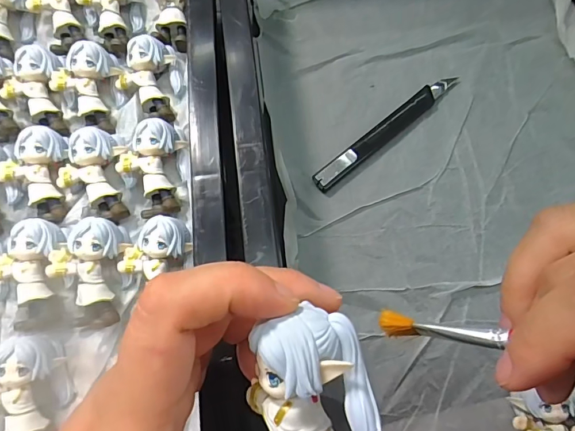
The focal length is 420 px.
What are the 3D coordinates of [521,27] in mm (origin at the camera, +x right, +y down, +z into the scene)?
(196, -158, 340)

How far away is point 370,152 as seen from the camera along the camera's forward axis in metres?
0.309

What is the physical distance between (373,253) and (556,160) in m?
0.159

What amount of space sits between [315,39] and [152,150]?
170 millimetres

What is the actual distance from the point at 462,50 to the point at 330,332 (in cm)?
30.6

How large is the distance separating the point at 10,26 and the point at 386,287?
13.13 inches

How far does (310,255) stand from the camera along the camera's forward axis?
0.290m

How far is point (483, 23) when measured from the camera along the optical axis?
34.1 centimetres

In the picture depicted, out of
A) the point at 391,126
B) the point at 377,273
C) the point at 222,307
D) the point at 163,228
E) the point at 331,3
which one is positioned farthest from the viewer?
the point at 331,3

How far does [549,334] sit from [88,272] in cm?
22.7

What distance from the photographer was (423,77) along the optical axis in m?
0.333

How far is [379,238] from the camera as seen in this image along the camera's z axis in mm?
290

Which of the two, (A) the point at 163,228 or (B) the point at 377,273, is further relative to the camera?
(B) the point at 377,273

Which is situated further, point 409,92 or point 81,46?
point 409,92

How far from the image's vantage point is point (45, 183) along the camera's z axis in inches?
10.49

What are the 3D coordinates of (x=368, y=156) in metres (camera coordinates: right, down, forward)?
(0.061, -0.044, 0.309)

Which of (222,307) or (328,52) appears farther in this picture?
(328,52)

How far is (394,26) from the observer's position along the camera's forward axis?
1.136 ft

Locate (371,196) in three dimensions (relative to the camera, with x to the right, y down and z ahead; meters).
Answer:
(0.061, -0.014, 0.300)

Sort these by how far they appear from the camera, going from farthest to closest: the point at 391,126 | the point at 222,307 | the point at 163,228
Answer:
the point at 391,126 → the point at 163,228 → the point at 222,307

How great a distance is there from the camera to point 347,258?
0.940 ft

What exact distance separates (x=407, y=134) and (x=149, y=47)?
0.638 ft

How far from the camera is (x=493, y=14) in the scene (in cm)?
34.3
